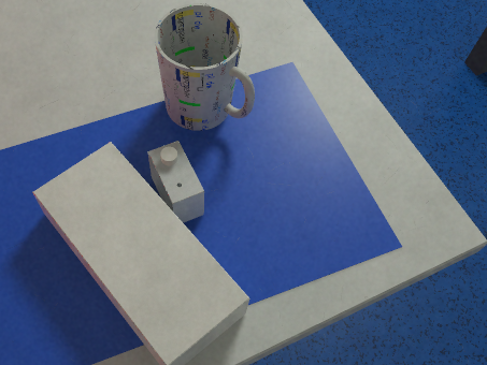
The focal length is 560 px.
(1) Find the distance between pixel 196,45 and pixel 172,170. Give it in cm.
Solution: 15.8 centimetres
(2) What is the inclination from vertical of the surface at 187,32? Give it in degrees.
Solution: 3 degrees
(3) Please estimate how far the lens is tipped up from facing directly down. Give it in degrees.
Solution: 29 degrees
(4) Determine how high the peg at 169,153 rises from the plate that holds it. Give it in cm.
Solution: 0.9 centimetres
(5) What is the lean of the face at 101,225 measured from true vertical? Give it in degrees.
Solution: 90 degrees
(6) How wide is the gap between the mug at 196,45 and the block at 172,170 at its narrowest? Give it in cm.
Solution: 4.6 centimetres
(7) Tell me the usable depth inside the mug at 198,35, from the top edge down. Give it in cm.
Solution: 10.5 centimetres
